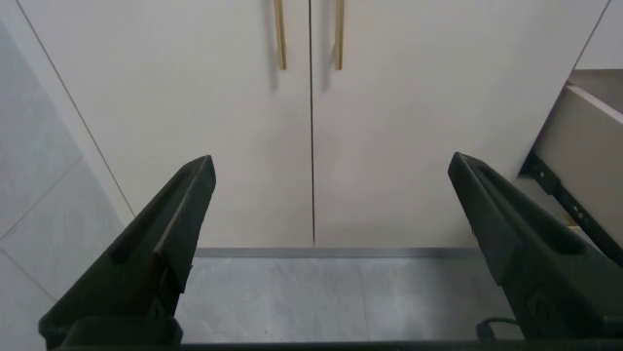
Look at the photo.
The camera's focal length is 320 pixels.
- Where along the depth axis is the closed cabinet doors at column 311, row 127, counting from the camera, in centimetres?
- 56.0 centimetres
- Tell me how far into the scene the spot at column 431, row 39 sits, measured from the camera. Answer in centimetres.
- 46.0 centimetres
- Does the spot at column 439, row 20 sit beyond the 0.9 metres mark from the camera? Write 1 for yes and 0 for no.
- 0
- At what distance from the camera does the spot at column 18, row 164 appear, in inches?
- 19.0 inches
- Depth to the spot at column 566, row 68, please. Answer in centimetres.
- 48.4 centimetres
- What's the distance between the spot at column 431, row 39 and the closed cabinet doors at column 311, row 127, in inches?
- 9.0 inches
